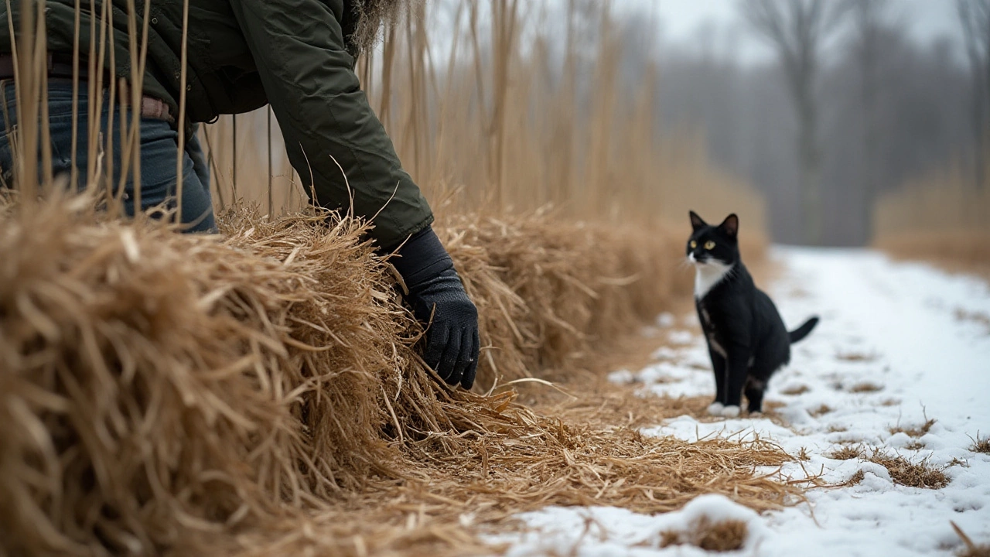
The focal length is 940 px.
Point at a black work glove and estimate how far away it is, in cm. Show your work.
Pixel: (441, 307)
Opposite edges: (414, 234), (466, 387)
Span in the image = sqrt((466 - 414)^2 + (387 - 234)^2) = 162 px
Real span ≈ 23.9 cm
Distance from the camera = focal length * real span / span in the image = 940 * 23.9 / 162 = 138.7 cm
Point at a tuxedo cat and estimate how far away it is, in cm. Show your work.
Pixel: (735, 318)
Opposite edges: (692, 211), (759, 409)
Span in the image = sqrt((759 - 692)^2 + (409 - 211)^2) = 209 px
Real span ≈ 40.3 cm
Distance from the camera = focal length * real span / span in the image = 940 * 40.3 / 209 = 181.3 cm
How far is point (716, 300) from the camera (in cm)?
181.0
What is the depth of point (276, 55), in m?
1.242
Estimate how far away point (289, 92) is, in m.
1.253
